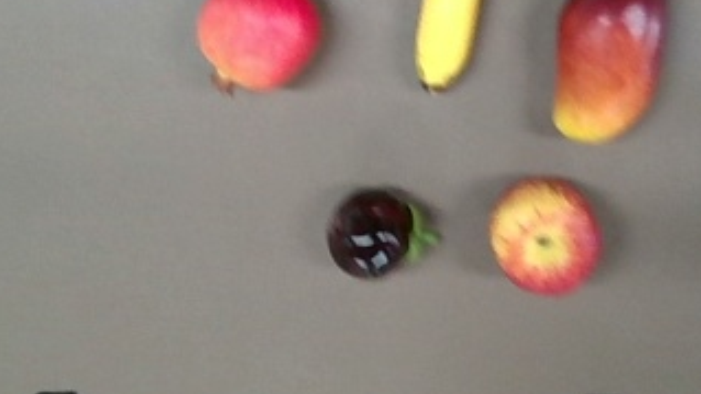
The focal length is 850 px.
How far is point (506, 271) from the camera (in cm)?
54.7
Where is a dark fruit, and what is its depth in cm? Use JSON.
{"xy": [374, 232], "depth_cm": 56.2}
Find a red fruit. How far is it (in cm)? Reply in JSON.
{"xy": [258, 23], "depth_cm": 54.3}
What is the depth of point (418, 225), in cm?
59.0
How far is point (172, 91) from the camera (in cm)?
62.5
